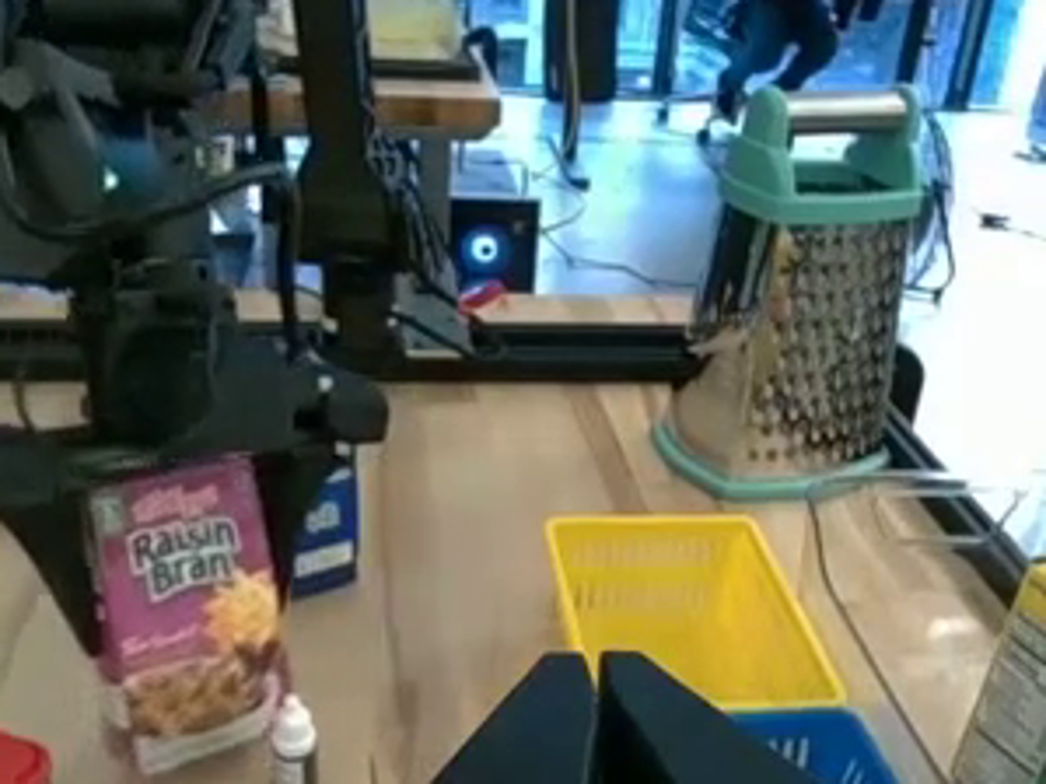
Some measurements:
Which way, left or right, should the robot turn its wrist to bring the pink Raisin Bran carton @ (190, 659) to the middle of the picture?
left

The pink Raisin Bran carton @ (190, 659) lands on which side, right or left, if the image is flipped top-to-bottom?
left

